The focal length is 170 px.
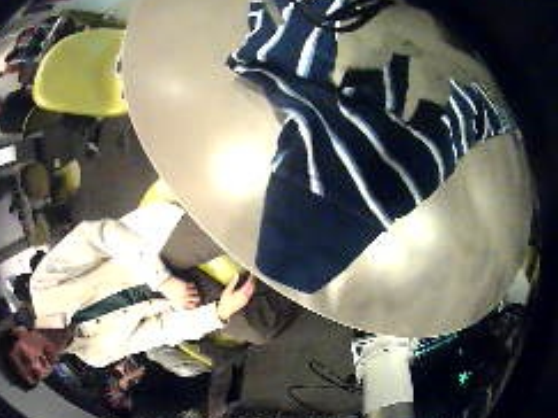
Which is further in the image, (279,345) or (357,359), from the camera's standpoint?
(279,345)

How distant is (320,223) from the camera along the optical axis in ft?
0.361

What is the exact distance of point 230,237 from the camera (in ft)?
0.614

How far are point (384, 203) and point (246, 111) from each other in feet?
0.460

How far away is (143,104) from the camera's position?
0.167 meters

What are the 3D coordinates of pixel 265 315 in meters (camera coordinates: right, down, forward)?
(-0.032, 0.363, 0.519)

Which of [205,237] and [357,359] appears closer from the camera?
[357,359]

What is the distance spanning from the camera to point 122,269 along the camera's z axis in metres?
0.365

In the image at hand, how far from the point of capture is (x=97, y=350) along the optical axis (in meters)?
0.221

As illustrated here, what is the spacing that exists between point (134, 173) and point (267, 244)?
5.081ft

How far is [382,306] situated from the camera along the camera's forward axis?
0.566ft

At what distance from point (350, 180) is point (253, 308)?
0.549 m

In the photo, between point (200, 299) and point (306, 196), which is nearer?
point (306, 196)

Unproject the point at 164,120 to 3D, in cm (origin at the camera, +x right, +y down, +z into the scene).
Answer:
(-13.0, -11.5, 16.9)

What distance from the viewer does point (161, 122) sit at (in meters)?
0.171

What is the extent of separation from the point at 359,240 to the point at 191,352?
4.275 ft

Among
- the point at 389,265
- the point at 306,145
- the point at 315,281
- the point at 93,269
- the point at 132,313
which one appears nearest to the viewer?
the point at 306,145

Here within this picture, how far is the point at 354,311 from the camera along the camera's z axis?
179 millimetres

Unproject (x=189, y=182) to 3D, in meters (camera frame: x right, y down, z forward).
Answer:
(-0.101, -0.034, 0.181)

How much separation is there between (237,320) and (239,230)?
1.495 ft

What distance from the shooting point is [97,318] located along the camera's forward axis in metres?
0.276

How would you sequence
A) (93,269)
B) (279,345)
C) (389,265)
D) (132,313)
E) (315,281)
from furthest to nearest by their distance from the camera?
(279,345) > (132,313) > (93,269) > (389,265) > (315,281)

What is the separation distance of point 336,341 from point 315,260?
1.438 meters
